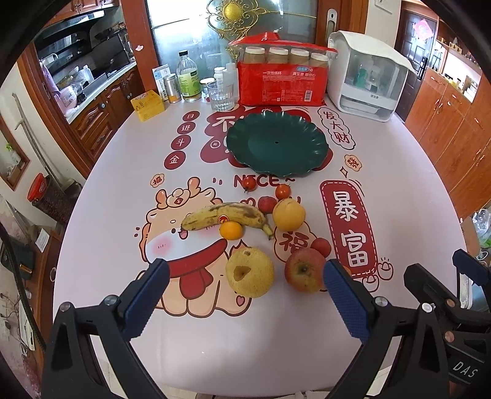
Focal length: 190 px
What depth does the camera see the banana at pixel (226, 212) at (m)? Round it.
0.30 m from the camera.
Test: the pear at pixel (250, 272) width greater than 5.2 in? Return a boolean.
False
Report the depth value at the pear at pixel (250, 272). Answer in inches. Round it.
I'd estimate 9 in.
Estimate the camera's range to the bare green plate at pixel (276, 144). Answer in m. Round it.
The depth is 0.42 m.
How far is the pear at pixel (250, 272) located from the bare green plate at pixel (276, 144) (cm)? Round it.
It's about 31 cm.
